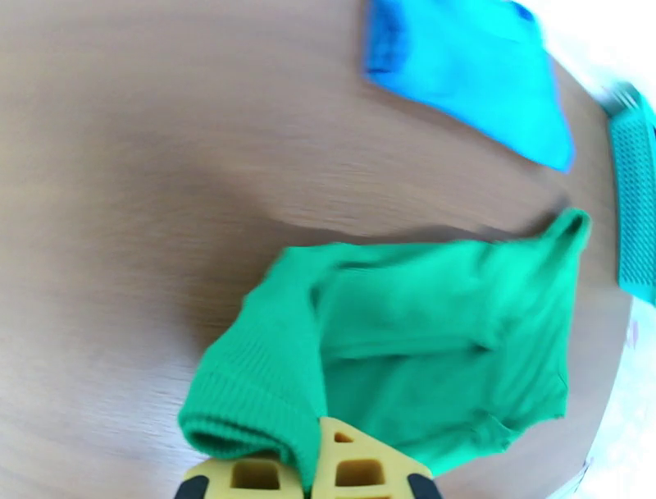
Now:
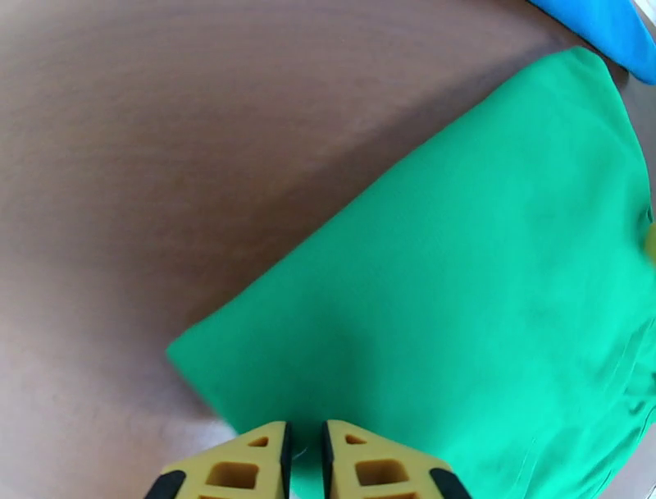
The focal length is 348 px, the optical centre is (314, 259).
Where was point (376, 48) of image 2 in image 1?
[386, 174]
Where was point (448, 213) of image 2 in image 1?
[411, 264]
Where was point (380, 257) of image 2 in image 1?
[382, 283]
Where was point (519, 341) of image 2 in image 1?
[443, 325]
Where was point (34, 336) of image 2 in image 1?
[178, 325]
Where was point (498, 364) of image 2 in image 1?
[433, 335]
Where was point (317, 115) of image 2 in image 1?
[356, 212]
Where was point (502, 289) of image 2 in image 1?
[434, 299]
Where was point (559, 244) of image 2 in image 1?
[466, 277]
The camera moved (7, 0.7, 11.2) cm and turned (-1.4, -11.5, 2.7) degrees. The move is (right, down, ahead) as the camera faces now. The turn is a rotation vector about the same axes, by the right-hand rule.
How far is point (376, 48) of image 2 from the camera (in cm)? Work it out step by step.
In image 1: (386, 174)
Lens distortion: too large to triangulate
Depth ≈ 10.4 cm
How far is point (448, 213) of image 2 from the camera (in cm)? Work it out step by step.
In image 1: (411, 264)
Lens distortion: too large to triangulate
Depth ≈ 10.0 cm
